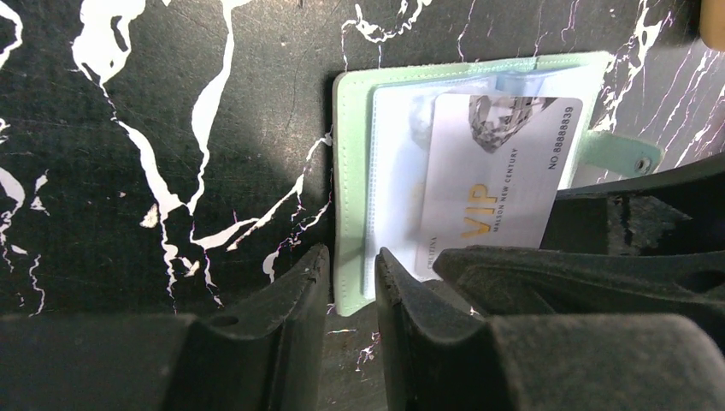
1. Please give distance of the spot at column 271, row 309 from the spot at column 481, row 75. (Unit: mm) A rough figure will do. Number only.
126
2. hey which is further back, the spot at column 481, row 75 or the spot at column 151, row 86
spot at column 481, row 75
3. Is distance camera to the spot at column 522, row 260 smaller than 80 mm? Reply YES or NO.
NO
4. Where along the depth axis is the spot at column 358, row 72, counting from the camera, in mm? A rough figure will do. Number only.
124
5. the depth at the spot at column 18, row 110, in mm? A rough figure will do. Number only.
85
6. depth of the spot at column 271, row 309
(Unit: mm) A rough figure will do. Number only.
82
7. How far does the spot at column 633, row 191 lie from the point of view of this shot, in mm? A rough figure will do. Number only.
137
